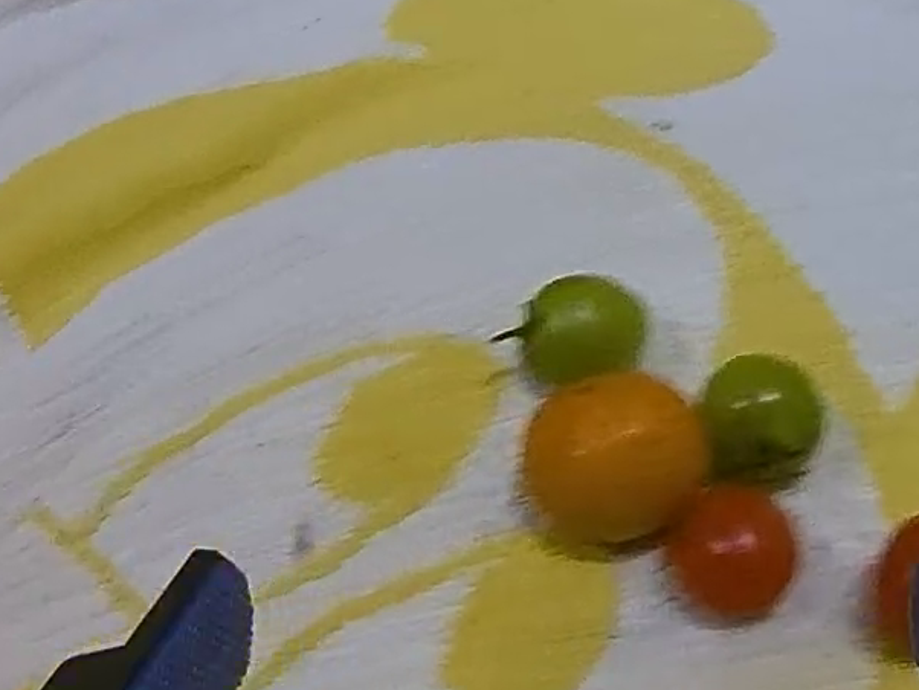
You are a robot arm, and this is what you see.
The breadth of the orange at column 609, row 448 is about 0.038 meters.
The range from the camera to the small round red tomato at column 728, row 550 is 0.178 meters.
The picture puts the orange at column 609, row 448 at a depth of 0.185 meters.
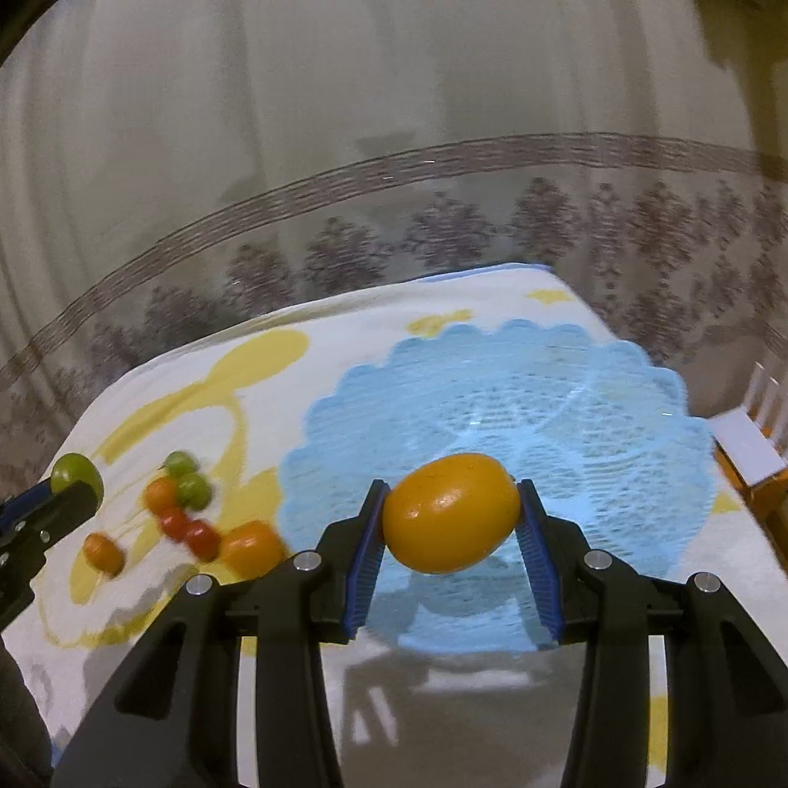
The breadth of the orange fruit at column 448, row 515 is about 0.042 meters.
The range from the camera to the orange tomato at column 253, row 548 is 0.188 meters.
The picture puts the green fruit at column 179, row 464 at a depth of 0.267 meters.
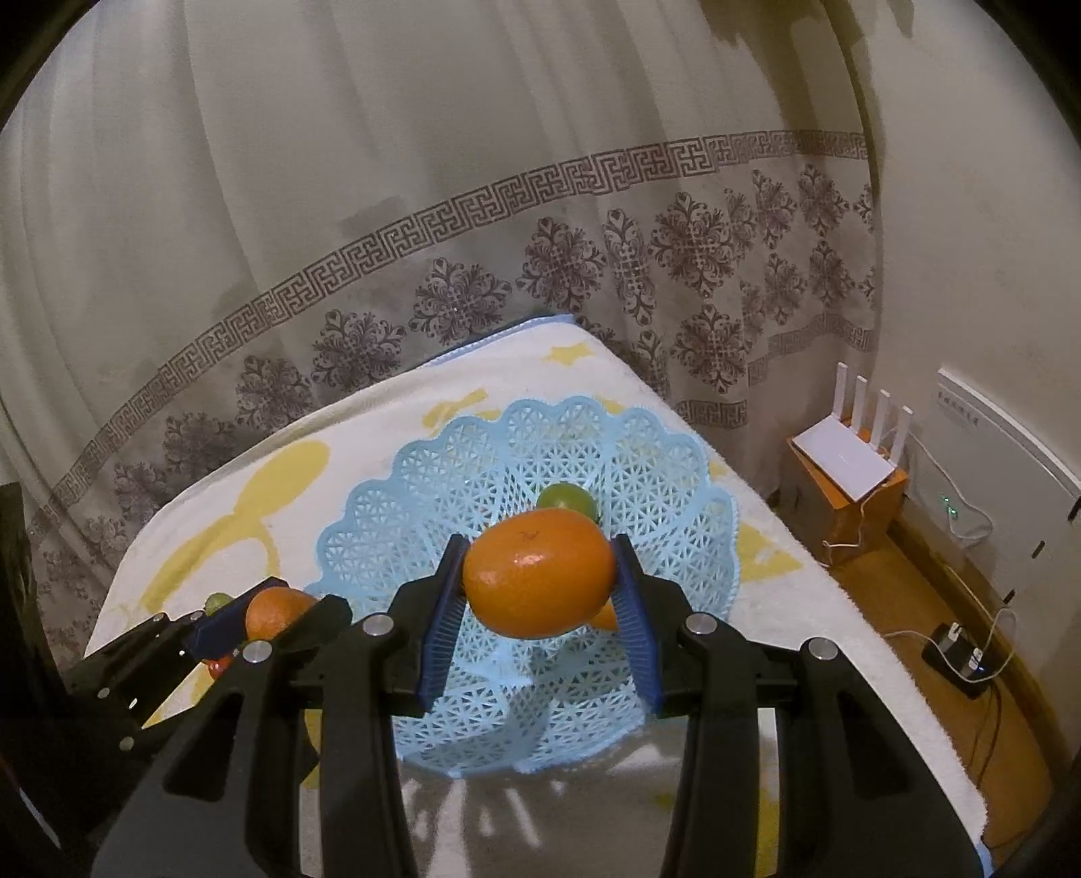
The breadth of the small orange at column 538, row 574 is about 0.040 meters.
The range from the camera to the small orange at column 538, row 574 is 0.098 meters.
The picture puts the green fruit at column 565, row 495 at a depth of 0.224 meters.
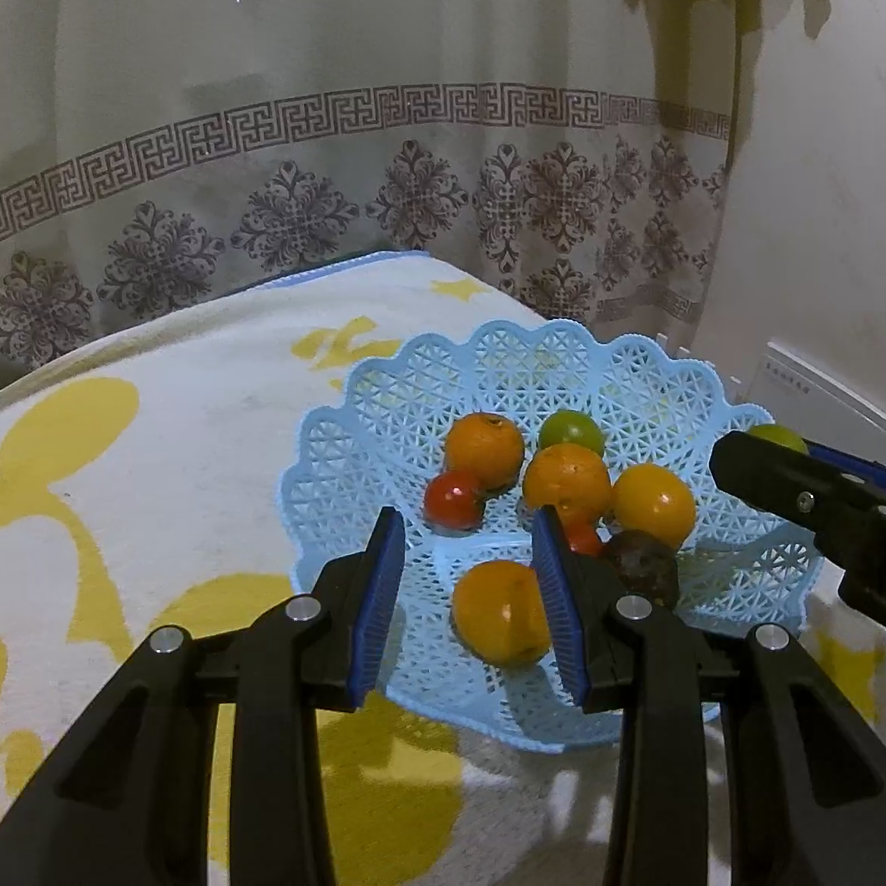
The range from the camera to the orange at column 500, row 623 is 0.142 meters.
The picture puts the tomato at column 454, row 503 at a depth of 0.199 meters.
